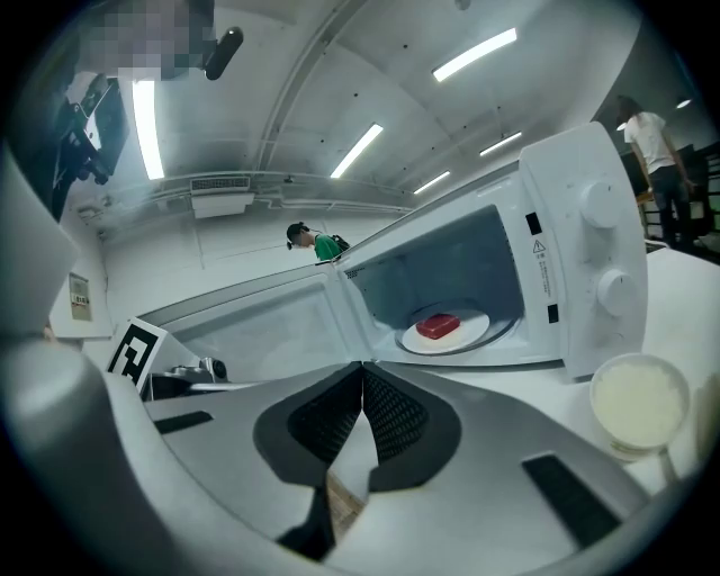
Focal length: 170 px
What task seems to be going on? Using a microwave
How far into the scene is the spot at pixel (x=219, y=207), counting from the camera in meters? Number only. 2.22
From the camera, how far is the spot at pixel (x=495, y=262) in meters? Number only. 0.35
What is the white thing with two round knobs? It is a microwave oven.
Depth estimate for the spot at pixel (x=252, y=239), please. (in meters) Number only. 2.77
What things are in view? An open microwave, a plate with a red block on it, a white bowl, a gripper, a black-and-white marker, ceiling lights and people are in view.
distance camera the round white plate at pixel (x=473, y=331)
(in meters) Number only. 0.23
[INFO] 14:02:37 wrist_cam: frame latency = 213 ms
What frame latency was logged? 213 ms
